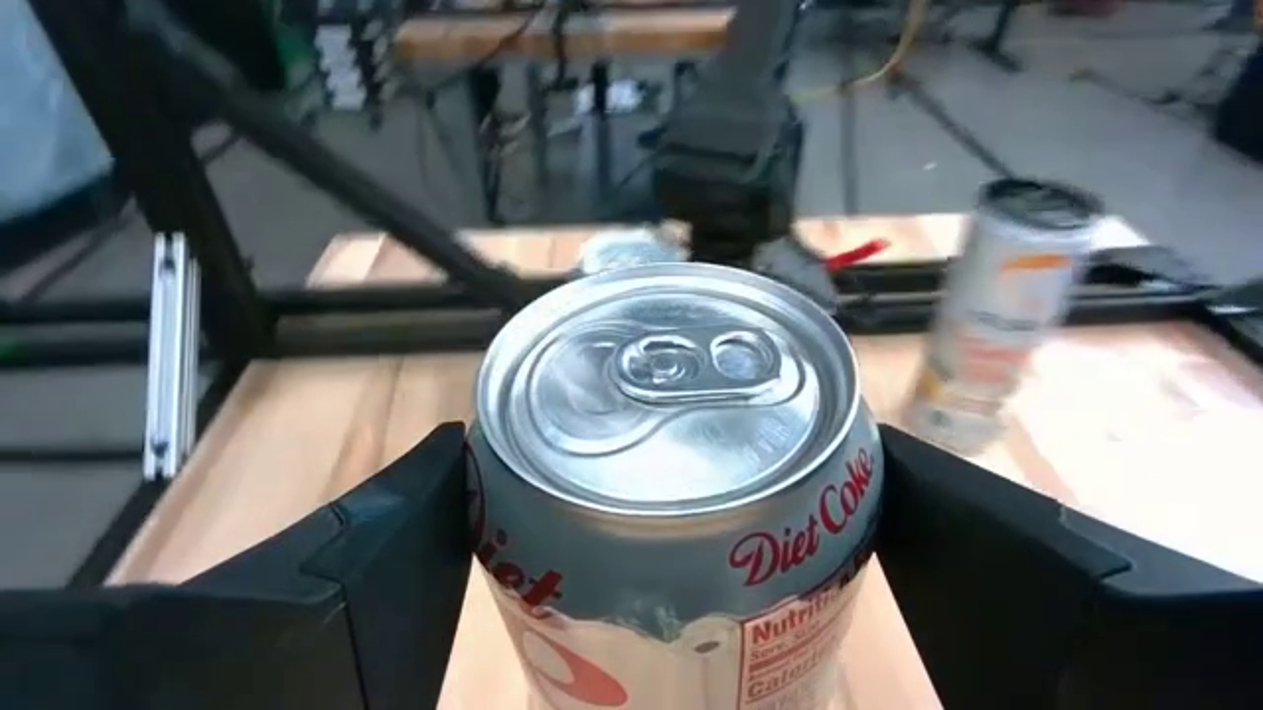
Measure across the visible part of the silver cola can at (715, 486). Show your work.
True span ≈ 5.6 cm
Opposite edges: (472, 486), (881, 486)
Apparent span = 881 − 472 = 409 px
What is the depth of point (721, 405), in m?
0.084
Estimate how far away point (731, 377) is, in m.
0.088
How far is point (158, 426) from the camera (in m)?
0.398
